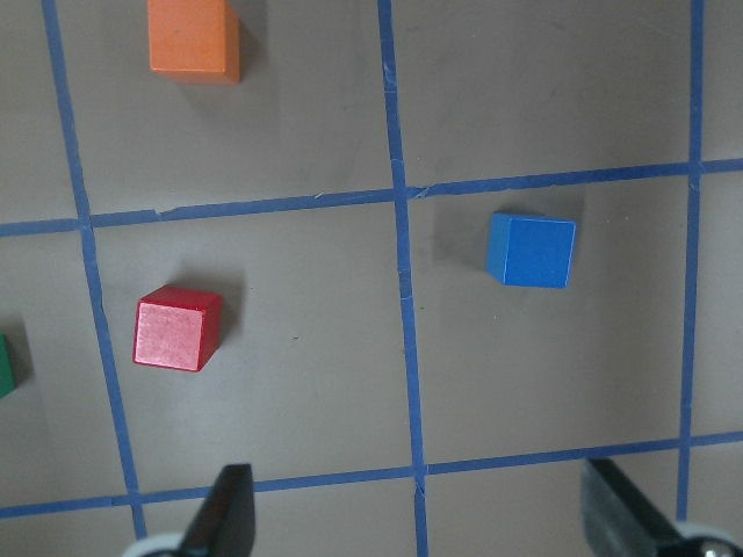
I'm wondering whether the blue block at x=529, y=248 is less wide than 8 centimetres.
yes

